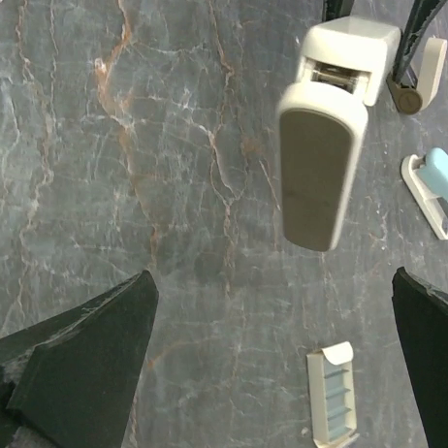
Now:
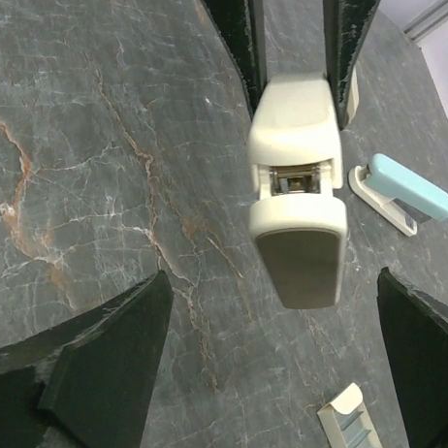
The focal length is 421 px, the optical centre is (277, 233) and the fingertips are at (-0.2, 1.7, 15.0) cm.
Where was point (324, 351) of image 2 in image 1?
[330, 306]
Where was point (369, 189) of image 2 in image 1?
[418, 180]
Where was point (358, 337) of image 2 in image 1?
[364, 308]
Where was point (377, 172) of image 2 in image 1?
[432, 164]
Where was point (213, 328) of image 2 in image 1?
[241, 242]
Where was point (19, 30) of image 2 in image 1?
out of view
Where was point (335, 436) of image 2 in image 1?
[315, 381]
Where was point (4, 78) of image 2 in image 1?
out of view
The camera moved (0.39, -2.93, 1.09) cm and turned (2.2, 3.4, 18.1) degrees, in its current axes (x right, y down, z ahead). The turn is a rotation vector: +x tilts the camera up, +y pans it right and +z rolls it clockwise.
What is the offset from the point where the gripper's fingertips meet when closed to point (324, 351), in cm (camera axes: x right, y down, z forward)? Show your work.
Same point in image 1: (330, 306)
Lens distortion: small
With the camera's turn undone = (330, 306) rotated by (-2.2, -3.4, -18.1) degrees = (328, 306)
Parallax in y = 306 − 351 = -45 px
Pixels from centre = 306 − 233 = 73 px
Depth = (focal length × move down − pixels from centre × move ahead) ÷ parallax = (421 × (-2.93) − 73 × 1.09) ÷ (-45) = (-1233.53 − 79.57) ÷ (-45) = -1313.1 ÷ (-45) = 29.2 cm
Right of the camera = (x − centre x) × depth ÷ focal length = (324 − 277) × 29.2 ÷ 421 = 3.3 cm
Down from the camera = (y − centre y) × depth ÷ focal length = (351 − 233) × 29.2 ÷ 421 = 8.2 cm
Offset = (right, down, depth) − fingertips = (3.3, 8.2, 29.2) − (-0.2, 1.7, 15.0) = (3.5, 6.5, 14.2) cm
Is that point where the fingertips would close? no
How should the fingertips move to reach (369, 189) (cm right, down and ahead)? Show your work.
Same point in image 1: (418, 180)
Lens distortion: small
With the camera's turn undone = (418, 180) rotated by (-2.2, -3.4, -18.1) degrees = (370, 160)
Parallax in y = 160 − 189 = -29 px
Pixels from centre = 160 − 233 = -73 px
Depth = (focal length × move down − pixels from centre × move ahead) ÷ parallax = (421 × (-2.93) − (-73) × 1.09) ÷ (-29) = (-1233.53 − (-79.57)) ÷ (-29) = -1153.96 ÷ (-29) = 39.8 cm
Right of the camera = (x − centre x) × depth ÷ focal length = (369 − 277) × 39.8 ÷ 421 = 8.7 cm
Down from the camera = (y − centre y) × depth ÷ focal length = (189 − 233) × 39.8 ÷ 421 = -4.2 cm
Offset = (right, down, depth) − fingertips = (8.7, -4.2, 39.8) − (-0.2, 1.7, 15.0) = (8.9, -5.9, 24.8) cm
Is that point where the fingertips would close? no
